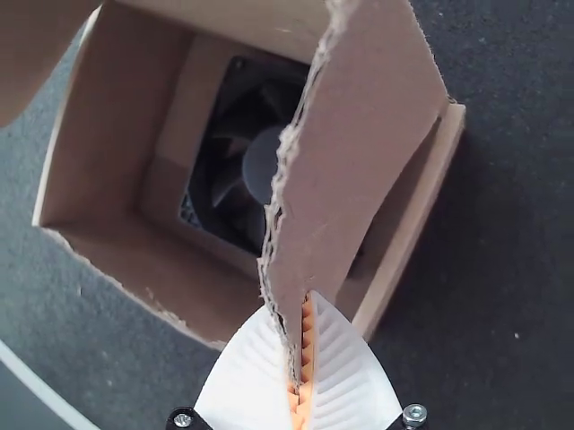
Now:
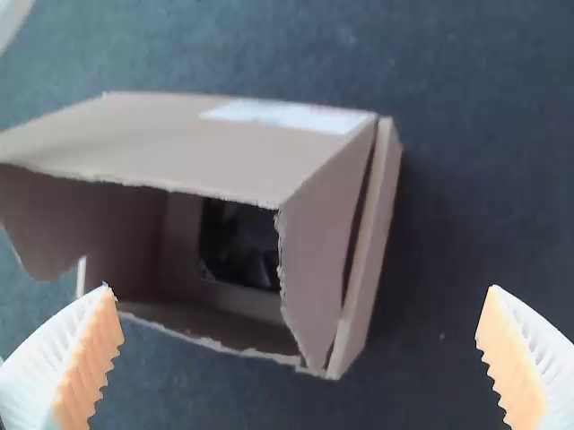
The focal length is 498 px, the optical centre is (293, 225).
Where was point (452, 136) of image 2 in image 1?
[522, 103]
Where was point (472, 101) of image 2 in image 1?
[543, 60]
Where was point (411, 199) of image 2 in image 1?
[474, 182]
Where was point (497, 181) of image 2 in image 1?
out of view
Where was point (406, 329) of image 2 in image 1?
[468, 337]
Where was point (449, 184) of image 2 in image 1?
[520, 164]
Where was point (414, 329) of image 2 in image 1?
[477, 337]
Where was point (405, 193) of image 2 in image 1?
[467, 174]
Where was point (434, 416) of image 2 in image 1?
out of view
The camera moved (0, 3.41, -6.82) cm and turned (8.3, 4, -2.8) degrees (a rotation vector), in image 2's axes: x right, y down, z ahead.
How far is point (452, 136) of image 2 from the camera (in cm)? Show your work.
Same point in image 1: (522, 103)
Lens distortion: too large to triangulate
Depth by eye ≈ 30.5 cm
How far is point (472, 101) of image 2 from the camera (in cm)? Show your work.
Same point in image 1: (543, 60)
Lens distortion: too large to triangulate
Depth by eye ≈ 29.9 cm
